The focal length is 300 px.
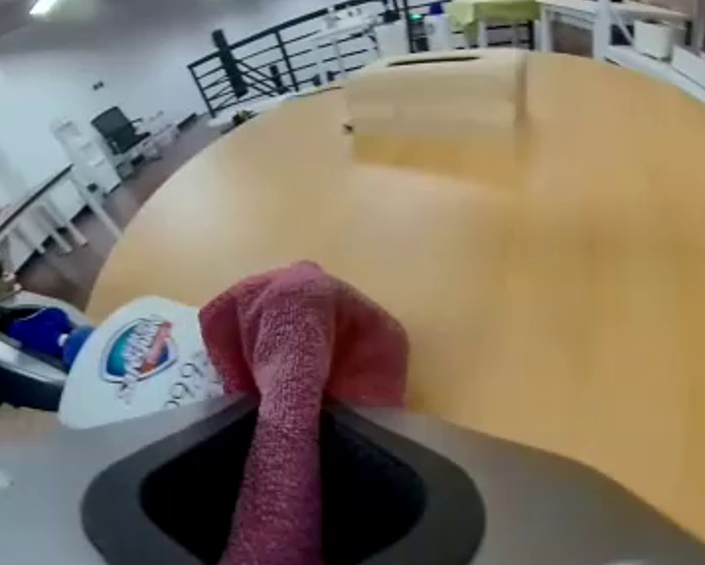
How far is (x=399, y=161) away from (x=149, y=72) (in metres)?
4.914

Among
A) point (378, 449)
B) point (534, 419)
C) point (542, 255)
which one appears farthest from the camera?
point (542, 255)

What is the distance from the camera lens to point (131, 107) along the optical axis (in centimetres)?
296.9

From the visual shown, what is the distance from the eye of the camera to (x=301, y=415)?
0.301 ft

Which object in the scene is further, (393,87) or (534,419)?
(393,87)

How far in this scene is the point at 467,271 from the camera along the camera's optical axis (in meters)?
0.212

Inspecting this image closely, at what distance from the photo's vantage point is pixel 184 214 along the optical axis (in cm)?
37.7

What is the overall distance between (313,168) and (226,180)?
153mm

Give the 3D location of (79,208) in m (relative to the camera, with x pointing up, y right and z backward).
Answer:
(0.821, -3.174, -2.544)

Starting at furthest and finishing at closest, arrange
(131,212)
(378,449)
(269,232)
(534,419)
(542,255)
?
(131,212), (269,232), (542,255), (534,419), (378,449)

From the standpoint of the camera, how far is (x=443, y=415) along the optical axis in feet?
0.511

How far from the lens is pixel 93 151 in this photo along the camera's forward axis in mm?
2519

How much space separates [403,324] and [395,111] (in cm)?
28.8

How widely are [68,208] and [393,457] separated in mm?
4096

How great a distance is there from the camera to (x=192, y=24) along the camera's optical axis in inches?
131.99

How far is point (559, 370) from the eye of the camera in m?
0.154

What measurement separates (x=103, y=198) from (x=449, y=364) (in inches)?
162.34

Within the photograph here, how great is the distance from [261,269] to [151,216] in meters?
0.292

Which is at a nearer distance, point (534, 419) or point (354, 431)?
point (354, 431)

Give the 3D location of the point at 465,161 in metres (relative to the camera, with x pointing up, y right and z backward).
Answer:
(0.125, 0.123, -0.300)

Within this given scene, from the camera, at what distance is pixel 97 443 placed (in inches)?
2.17

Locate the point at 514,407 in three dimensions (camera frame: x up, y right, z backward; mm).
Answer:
(-66, 86, -149)

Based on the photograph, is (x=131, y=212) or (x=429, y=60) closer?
(x=429, y=60)
